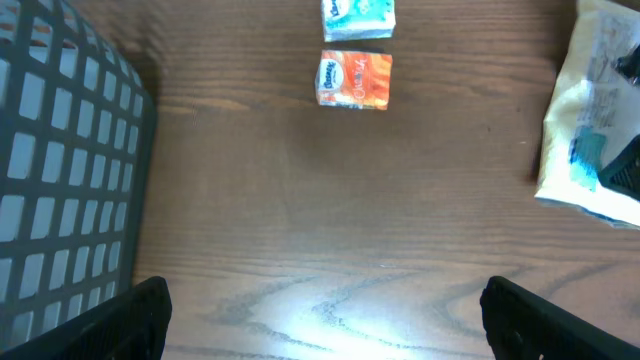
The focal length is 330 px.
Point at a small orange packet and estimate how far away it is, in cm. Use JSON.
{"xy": [354, 71], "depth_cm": 32.8}
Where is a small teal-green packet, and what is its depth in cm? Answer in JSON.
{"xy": [356, 19], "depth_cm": 33.3}
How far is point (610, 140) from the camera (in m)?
0.30
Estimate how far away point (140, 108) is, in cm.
31.2
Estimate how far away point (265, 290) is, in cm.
33.4
